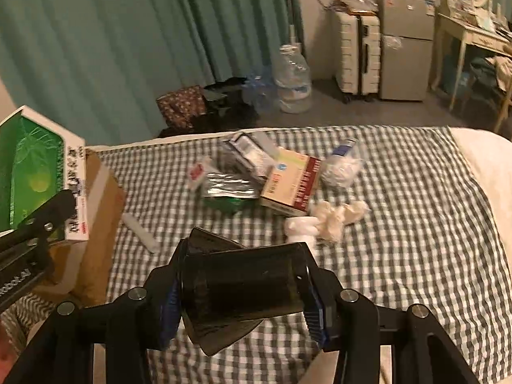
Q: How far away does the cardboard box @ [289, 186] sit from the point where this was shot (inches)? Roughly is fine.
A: around 14 in
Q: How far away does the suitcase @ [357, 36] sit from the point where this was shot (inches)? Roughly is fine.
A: around 46 in
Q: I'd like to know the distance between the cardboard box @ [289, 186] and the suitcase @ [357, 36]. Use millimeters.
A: around 1308 mm
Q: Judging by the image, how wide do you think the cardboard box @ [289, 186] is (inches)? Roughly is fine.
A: around 3 in
